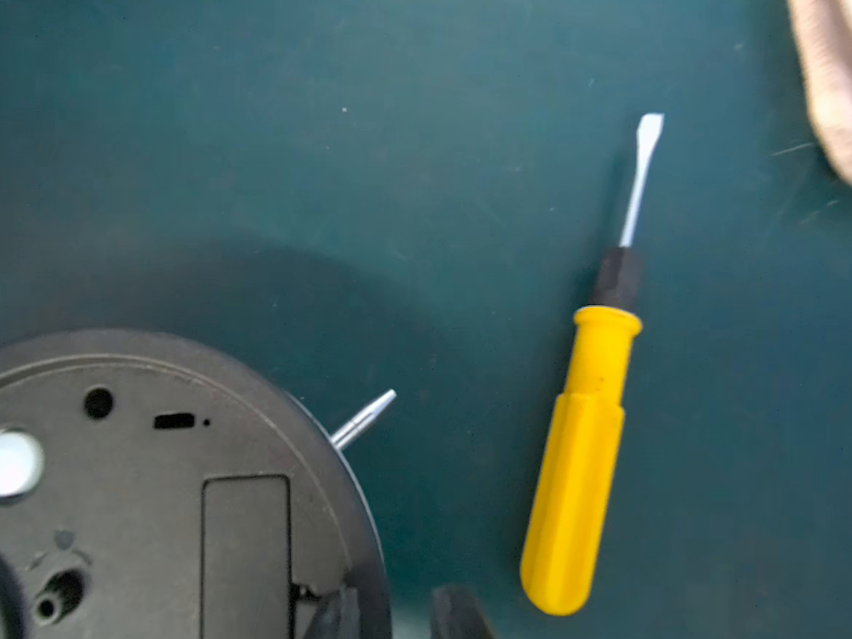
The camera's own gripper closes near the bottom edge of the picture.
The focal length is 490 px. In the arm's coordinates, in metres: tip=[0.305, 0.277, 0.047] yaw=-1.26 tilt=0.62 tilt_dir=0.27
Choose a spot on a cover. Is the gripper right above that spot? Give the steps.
Cover: pixel (246, 613)
Where the gripper would land: (386, 627)
Offset right in the picture ≈ -0.026 m
Offset up in the picture ≈ 0.004 m
Picture right, in the arm's axes = (cos(yaw), sin(yaw)) = (cos(-1.26), sin(-1.26)) = (0.306, -0.952)
Picture up, in the arm's axes = (-sin(yaw), cos(yaw)) = (0.952, 0.306)
Move = offset right × picture right + offset up × picture up = -0.026 × (0.306, -0.952) + 0.004 × (0.952, 0.306) = (-0.004, 0.026) m
New position = tip + move = (0.305, 0.277) + (-0.004, 0.026) = (0.301, 0.303) m
Length of the move = √((-0.004)² + 0.026²) = 0.026 m
Lined up (within 0.02 m)? 0.026 ≥ 0.02, so no
